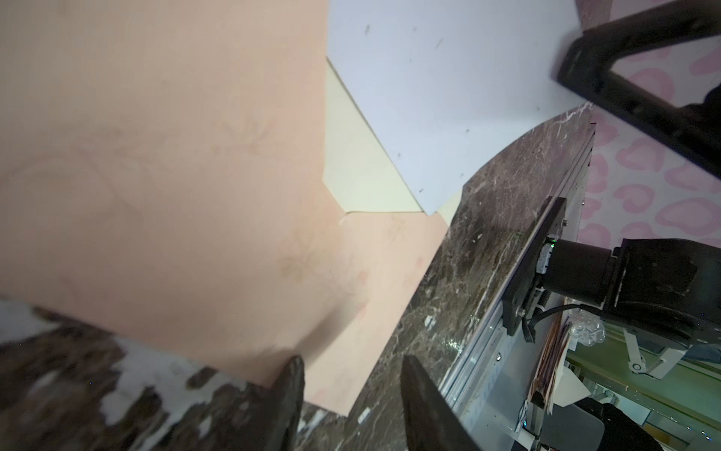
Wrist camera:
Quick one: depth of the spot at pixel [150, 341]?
2.5 in
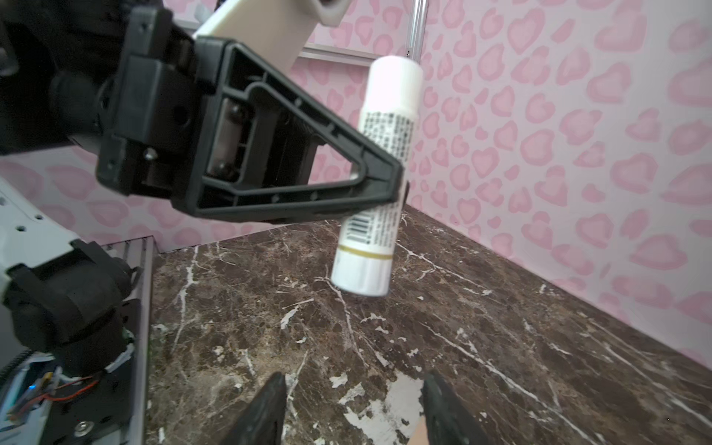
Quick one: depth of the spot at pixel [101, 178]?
3.5 in
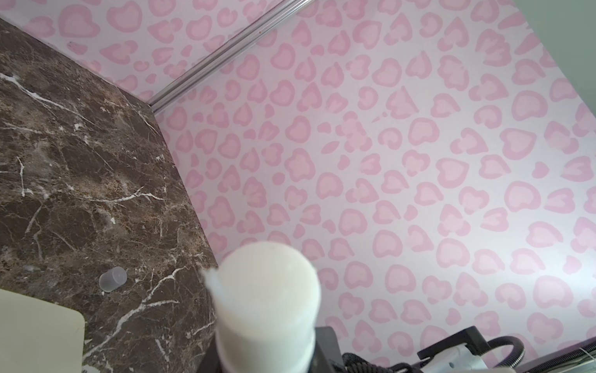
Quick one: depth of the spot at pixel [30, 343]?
8.5 in
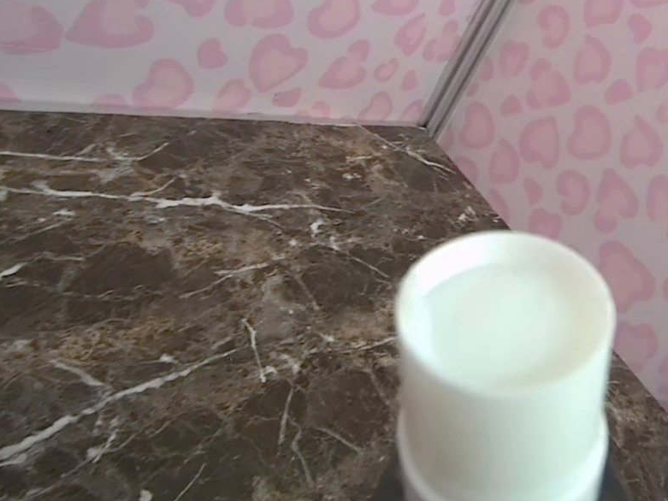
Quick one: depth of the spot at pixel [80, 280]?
18.9 in
